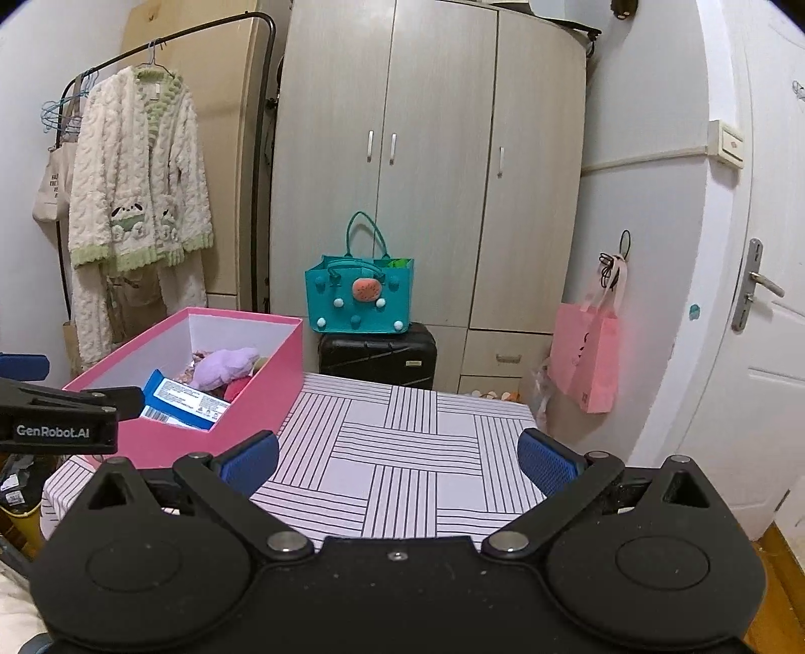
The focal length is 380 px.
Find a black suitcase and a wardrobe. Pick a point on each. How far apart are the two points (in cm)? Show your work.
Black suitcase: pixel (378, 354), depth ≈ 109.6 cm
Wardrobe: pixel (428, 176), depth ≈ 110.8 cm
Gap across the image ≈ 59.0 cm
Depth gap = 110.8 − 109.6 = 1.2 cm
Distance = √(gap across the image² + depth gap²) = √(59.0² + 1.2²) = 59.0 cm
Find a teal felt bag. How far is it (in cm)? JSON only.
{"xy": [360, 297], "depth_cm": 102.9}
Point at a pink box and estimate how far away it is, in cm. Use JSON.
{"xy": [262, 393], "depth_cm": 38.0}
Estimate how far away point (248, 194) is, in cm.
125.1
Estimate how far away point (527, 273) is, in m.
1.249
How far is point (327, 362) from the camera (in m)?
1.097
